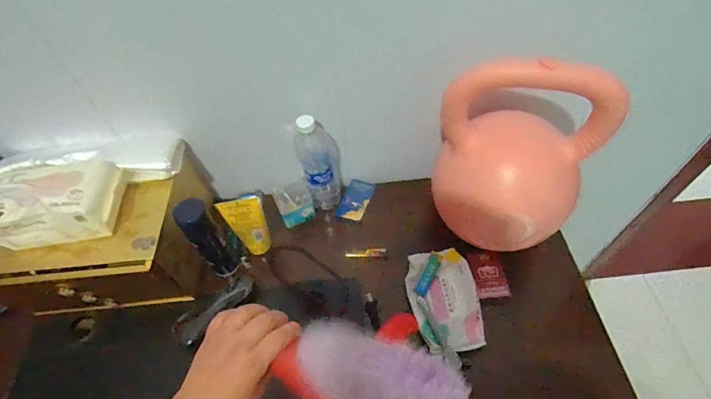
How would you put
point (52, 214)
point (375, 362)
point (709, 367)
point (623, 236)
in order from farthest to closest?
point (709, 367)
point (623, 236)
point (52, 214)
point (375, 362)

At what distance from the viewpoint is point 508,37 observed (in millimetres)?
1148

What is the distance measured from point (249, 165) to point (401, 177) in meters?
0.331

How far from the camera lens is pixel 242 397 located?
0.404 meters

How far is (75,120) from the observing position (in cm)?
69.8

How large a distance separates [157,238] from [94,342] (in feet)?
0.993

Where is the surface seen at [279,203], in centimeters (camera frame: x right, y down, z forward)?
(-15.3, 0.7, 79.5)

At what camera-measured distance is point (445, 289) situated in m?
0.675

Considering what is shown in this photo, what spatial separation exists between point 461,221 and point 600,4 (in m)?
0.756

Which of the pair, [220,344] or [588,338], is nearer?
[220,344]

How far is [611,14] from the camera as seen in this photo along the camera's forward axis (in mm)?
980

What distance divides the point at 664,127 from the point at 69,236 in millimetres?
1285

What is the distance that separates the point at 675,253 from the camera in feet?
6.820

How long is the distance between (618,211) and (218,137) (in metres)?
1.136

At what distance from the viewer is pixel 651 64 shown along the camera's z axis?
949 mm

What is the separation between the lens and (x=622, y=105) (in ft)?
1.694

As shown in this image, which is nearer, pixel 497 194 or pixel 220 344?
pixel 220 344

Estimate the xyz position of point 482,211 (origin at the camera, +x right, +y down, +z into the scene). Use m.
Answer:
(0.207, 0.019, 0.640)

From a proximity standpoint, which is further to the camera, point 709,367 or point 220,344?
point 709,367

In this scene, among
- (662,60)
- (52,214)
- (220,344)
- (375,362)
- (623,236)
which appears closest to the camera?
(375,362)

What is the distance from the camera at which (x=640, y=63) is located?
0.969 m

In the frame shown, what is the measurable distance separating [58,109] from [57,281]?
0.301m

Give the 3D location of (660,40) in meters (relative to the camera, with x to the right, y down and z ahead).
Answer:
(0.709, -0.369, 0.912)
